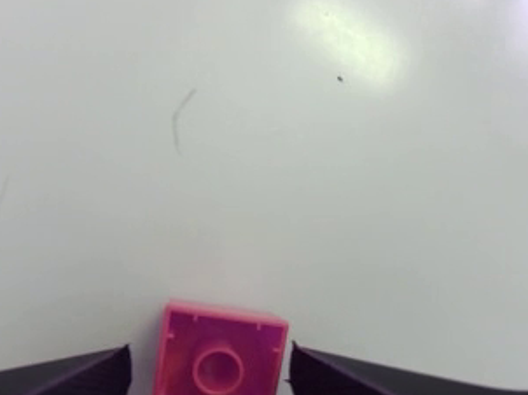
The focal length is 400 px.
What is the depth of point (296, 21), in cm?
12.4
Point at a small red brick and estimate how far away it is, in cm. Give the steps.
Position in the image: (221, 367)
Endpoints: (156, 360), (278, 380)
Size in the image = √((278 - 156)² + (380 - 360)²) = 124 px
Actual size ≈ 3.3 cm
Distance from the camera = focal length · actual size / size in the image = 400 · 3.3 / 124 = 10.6 cm
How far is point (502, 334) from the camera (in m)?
0.13
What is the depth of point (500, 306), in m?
0.13
